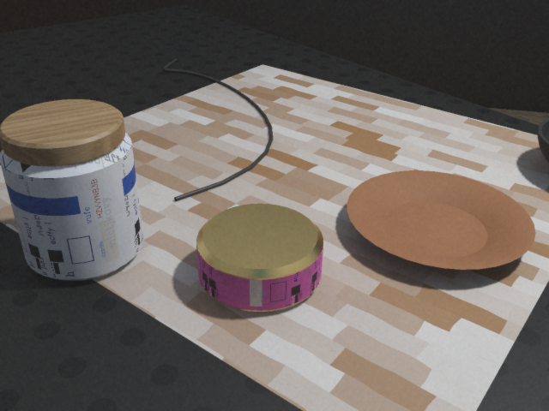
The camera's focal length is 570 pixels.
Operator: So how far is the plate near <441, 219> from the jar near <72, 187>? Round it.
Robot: 11 in.
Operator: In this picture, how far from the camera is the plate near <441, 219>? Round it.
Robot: 18 in.
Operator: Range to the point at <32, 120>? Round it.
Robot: 14 in.
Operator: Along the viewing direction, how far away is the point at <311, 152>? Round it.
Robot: 22 in.
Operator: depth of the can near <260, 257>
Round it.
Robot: 14 in.
